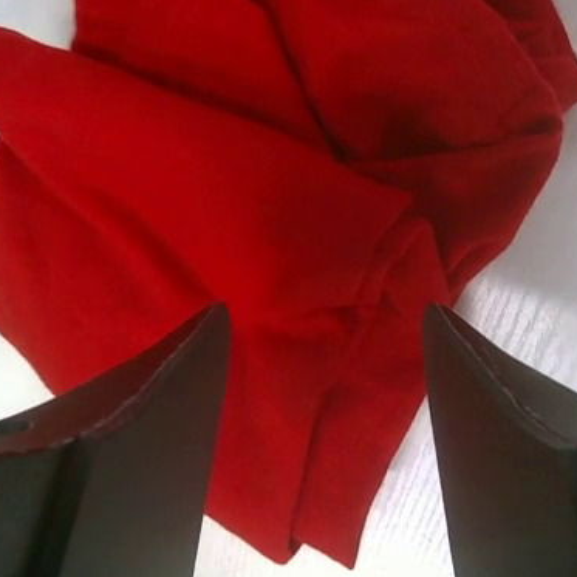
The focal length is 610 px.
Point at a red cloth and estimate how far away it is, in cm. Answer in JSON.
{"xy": [296, 122], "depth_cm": 18.0}
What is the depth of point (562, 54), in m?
0.17
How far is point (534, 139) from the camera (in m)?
0.15
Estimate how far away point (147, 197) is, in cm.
19.2
